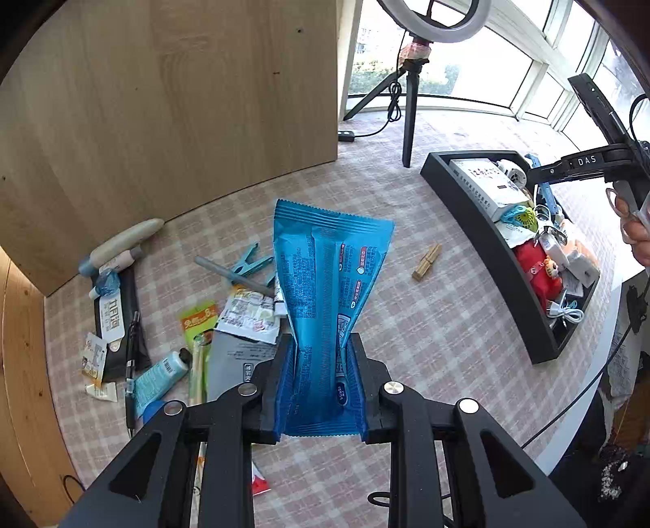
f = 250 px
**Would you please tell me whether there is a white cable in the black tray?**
Yes, there is a white cable in the black tray.

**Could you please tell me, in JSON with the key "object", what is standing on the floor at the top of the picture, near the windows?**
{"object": "black tripod"}

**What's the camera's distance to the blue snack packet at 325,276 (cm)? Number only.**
11.6

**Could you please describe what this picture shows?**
A black gripper holds a shiny blue packet above a checked cloth scattered with tubes, sachets and other small items, with a black tray of assorted things to the right and bright windows behind.

